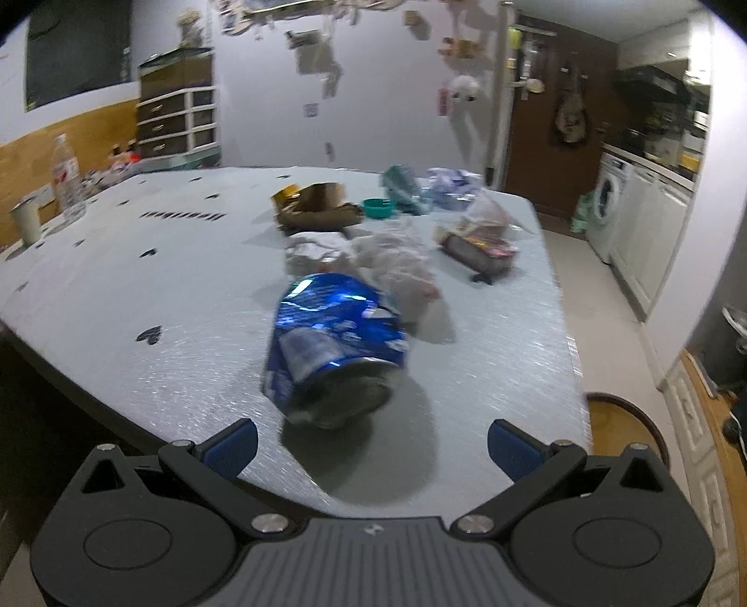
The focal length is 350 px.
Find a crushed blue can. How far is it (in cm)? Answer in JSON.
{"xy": [334, 348], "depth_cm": 17.6}
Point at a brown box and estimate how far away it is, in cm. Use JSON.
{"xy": [318, 206], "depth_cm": 43.4}
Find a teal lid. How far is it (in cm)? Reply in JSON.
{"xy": [378, 208], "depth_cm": 47.9}
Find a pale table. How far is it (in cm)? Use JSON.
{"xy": [140, 280], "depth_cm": 34.5}
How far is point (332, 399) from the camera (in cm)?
17.6
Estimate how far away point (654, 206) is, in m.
1.432
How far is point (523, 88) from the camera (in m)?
2.155
